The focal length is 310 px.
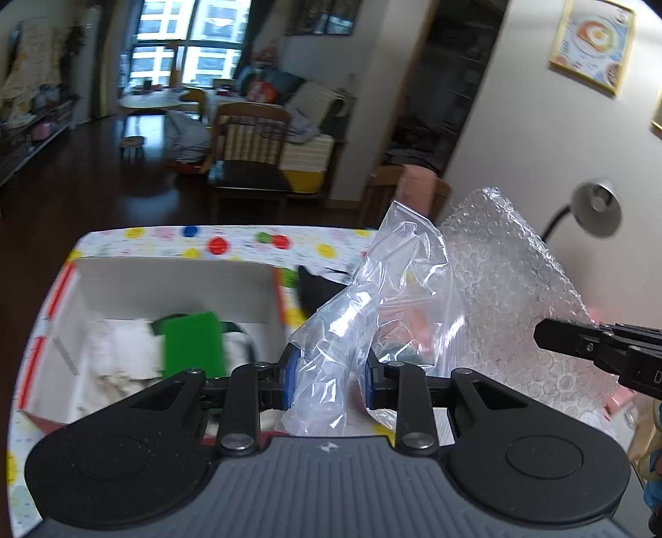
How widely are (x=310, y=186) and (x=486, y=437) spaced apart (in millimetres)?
2068

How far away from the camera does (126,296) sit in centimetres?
34.0

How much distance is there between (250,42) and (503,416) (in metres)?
4.835

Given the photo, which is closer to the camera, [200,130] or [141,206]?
[141,206]

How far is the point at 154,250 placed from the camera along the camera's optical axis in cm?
48.6

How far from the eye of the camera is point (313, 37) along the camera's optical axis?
2390 mm

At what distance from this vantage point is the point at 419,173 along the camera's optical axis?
115.2 cm

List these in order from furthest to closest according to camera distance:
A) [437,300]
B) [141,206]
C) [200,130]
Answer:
1. [200,130]
2. [141,206]
3. [437,300]

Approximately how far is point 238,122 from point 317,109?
0.614 m

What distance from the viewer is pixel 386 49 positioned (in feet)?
5.323

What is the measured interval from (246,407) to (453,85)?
12.298 feet

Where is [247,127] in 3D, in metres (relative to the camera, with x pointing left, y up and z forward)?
(0.456, 0.843, 1.578)

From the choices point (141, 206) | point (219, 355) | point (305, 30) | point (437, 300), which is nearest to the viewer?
point (437, 300)

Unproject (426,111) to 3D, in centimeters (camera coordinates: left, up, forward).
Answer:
(-124.2, 208.6, 338.5)

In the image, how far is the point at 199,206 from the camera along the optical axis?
194.0 centimetres

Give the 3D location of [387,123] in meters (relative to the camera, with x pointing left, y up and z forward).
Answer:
(-0.427, 1.098, 2.015)

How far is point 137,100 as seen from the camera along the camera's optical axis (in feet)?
7.677

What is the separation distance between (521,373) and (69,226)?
7.257 feet

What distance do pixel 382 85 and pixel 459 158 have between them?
103.0 centimetres

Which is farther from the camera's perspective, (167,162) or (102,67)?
(102,67)

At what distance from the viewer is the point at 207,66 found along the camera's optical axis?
352.1 cm

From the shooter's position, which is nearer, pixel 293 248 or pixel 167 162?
pixel 293 248

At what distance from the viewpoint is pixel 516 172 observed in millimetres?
930
